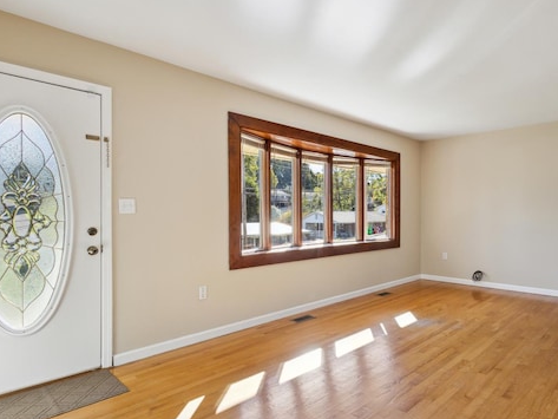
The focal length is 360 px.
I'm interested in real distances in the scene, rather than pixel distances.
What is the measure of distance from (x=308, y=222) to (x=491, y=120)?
9.58 feet

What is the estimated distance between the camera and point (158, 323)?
10.3ft

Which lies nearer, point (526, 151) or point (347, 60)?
point (347, 60)

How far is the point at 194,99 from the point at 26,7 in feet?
4.14

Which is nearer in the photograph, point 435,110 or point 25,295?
point 25,295

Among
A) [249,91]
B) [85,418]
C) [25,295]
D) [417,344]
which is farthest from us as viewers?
[249,91]

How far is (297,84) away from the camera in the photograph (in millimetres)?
3606

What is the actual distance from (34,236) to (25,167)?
1.56 ft

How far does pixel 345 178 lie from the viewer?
209 inches

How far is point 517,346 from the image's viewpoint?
2.95 meters

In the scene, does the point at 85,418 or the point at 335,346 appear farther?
the point at 335,346

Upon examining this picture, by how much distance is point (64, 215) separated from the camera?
2755 millimetres

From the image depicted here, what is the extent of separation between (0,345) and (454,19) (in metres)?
3.63

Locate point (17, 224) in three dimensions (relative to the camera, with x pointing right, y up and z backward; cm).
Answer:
(-172, -11, -258)

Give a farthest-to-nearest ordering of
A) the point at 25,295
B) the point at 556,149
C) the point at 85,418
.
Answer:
the point at 556,149
the point at 25,295
the point at 85,418

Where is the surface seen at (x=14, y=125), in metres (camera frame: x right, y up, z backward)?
(-1.73, 0.55, -2.60)

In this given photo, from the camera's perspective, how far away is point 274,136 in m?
4.11

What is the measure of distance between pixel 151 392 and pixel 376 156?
14.0 ft

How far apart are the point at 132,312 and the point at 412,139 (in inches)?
199

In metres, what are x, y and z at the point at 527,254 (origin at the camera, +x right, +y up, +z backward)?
(3.67, -0.66, -4.92)

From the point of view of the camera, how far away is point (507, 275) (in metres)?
5.13

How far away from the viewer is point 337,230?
5.15 m

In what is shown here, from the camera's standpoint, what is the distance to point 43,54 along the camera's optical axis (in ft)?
8.91
